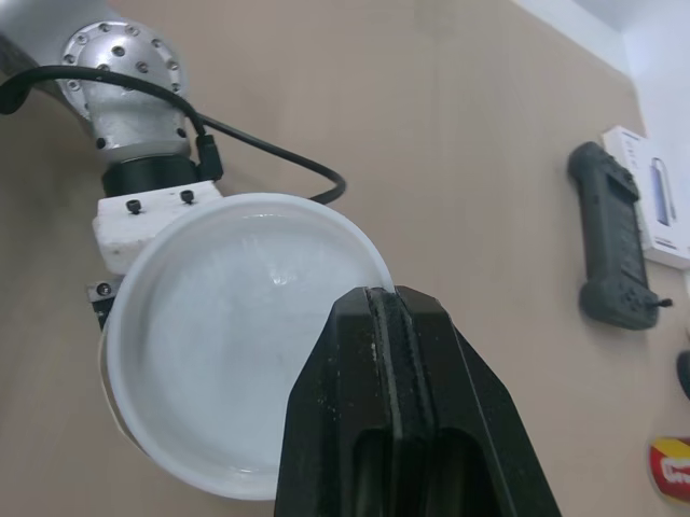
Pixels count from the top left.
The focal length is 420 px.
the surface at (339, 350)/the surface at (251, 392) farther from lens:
the surface at (251, 392)
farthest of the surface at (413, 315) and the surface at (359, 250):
the surface at (359, 250)
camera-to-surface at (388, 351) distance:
2.6 in
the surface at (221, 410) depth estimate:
4.1 in
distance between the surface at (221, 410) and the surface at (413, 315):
2.3 in
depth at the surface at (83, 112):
8.2 in
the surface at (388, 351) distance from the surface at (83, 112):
8.5 in
